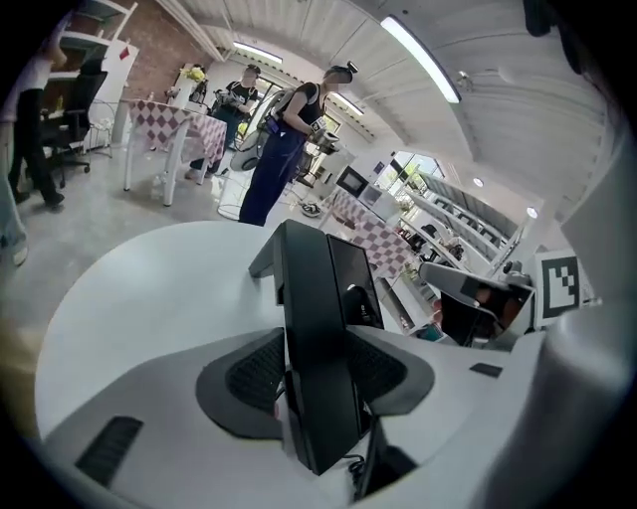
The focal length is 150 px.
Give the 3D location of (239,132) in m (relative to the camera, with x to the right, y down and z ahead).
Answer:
(-2.403, -3.935, 3.687)

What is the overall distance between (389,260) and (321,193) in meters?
3.982

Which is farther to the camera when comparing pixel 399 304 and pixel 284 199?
pixel 284 199

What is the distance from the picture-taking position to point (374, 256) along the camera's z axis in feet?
4.176

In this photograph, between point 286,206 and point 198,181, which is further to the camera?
point 286,206

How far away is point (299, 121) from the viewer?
792 mm

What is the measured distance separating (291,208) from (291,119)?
5.936 ft

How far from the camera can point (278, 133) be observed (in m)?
0.841

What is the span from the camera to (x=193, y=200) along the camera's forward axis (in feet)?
4.017

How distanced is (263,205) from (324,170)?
4348mm

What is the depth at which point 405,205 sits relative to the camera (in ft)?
4.047

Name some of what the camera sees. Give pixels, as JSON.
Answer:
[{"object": "round worktop", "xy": [130, 319]}, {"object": "handset", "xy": [317, 348]}]

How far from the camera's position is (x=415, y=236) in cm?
342.9

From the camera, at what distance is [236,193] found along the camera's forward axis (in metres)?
1.842

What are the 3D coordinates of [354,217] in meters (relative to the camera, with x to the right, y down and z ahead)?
(0.330, -0.318, 1.195)

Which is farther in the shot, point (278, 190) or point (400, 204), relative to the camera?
point (400, 204)

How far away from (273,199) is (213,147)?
0.999 meters

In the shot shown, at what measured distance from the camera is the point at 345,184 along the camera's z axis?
1.562m
